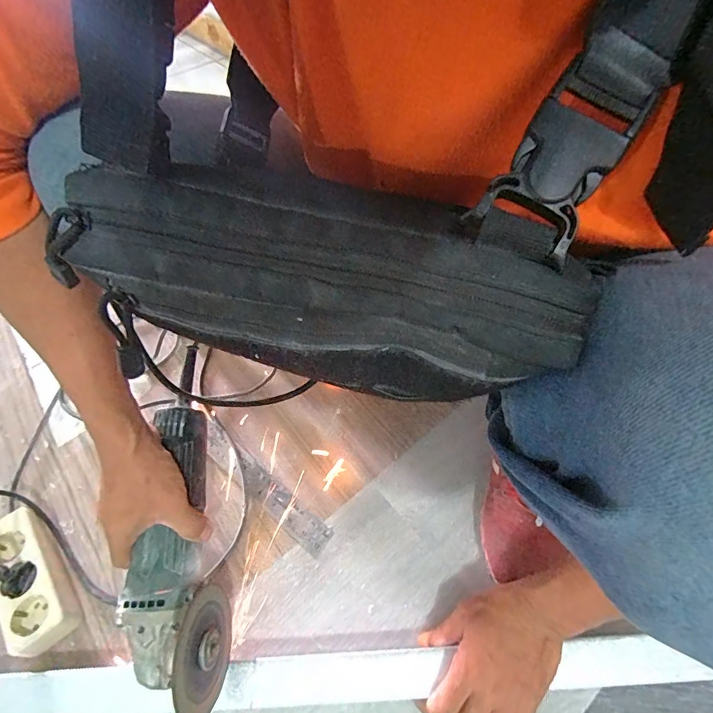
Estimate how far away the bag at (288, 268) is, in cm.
18.9
